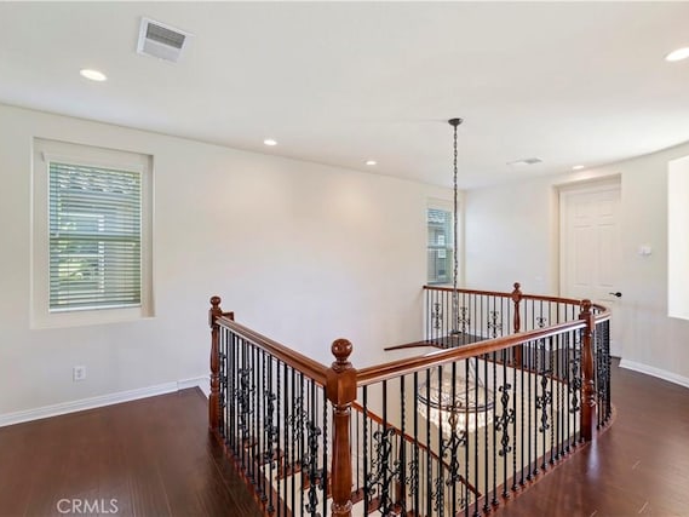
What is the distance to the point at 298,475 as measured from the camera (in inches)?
119

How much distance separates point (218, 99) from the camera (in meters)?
3.03

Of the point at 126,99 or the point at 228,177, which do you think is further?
the point at 228,177

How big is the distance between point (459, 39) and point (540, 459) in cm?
285

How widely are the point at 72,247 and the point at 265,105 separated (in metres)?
2.34

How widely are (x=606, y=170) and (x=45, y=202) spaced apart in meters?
6.60

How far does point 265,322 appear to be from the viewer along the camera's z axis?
15.2ft

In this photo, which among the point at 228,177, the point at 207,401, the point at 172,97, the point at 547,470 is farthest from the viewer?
the point at 228,177

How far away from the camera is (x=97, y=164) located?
3677 mm

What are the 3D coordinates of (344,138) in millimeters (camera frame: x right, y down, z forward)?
(8, -1321, 3951)

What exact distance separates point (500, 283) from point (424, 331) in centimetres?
163

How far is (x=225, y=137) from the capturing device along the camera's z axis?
398cm

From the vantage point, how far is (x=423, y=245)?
6.26 m

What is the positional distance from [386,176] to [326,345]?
2.81m

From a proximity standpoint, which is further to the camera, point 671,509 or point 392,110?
point 392,110

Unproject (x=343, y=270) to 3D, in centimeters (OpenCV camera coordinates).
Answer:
(-1, 18, 531)

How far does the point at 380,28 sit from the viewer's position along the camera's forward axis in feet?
6.65

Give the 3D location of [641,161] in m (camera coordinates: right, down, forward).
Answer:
(3.78, -1.23, 4.38)

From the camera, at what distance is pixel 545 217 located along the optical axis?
560 cm

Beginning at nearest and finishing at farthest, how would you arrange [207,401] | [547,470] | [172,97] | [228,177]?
[547,470] < [172,97] < [207,401] < [228,177]

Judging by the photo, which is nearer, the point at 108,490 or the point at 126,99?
the point at 108,490

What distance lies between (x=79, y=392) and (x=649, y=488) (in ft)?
15.3

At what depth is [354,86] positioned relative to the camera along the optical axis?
2724mm
